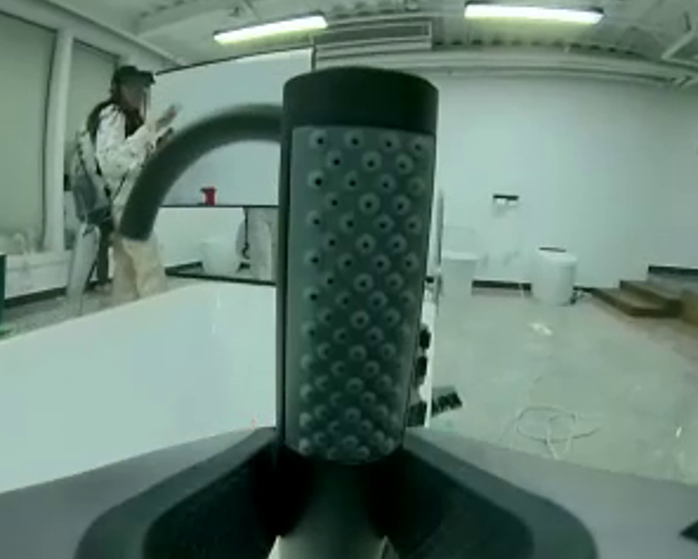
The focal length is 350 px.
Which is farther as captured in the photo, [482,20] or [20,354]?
[482,20]

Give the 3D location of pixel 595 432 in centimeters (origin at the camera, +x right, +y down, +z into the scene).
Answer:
(146.0, 92.4, 181.7)

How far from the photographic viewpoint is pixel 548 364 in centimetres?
264.9

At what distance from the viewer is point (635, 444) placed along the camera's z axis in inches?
65.13

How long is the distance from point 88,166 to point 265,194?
108.5 cm

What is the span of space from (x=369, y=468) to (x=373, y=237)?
6.4 centimetres

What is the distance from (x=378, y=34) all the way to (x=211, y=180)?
3.121m

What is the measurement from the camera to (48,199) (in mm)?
3103

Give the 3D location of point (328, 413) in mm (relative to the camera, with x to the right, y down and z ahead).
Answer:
(-5, 35, 89)

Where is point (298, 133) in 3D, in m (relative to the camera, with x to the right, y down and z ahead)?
(-0.012, -0.036, 0.083)

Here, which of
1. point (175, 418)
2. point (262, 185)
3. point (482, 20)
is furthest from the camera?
point (482, 20)

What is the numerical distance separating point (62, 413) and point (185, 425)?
1.238 ft

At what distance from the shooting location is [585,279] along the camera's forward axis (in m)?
4.456

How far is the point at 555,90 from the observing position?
4.102 m

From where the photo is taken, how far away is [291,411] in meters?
0.095

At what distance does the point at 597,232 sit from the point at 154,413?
17.472 feet

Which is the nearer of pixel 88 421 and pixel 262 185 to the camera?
pixel 88 421

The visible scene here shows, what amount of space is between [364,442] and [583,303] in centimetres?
495.6

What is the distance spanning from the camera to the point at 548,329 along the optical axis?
3.336m

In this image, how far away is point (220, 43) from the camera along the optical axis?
12.794 ft

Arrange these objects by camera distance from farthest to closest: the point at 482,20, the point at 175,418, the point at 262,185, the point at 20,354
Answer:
the point at 482,20, the point at 262,185, the point at 175,418, the point at 20,354

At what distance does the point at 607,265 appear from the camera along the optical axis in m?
4.368

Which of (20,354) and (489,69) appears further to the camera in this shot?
(489,69)
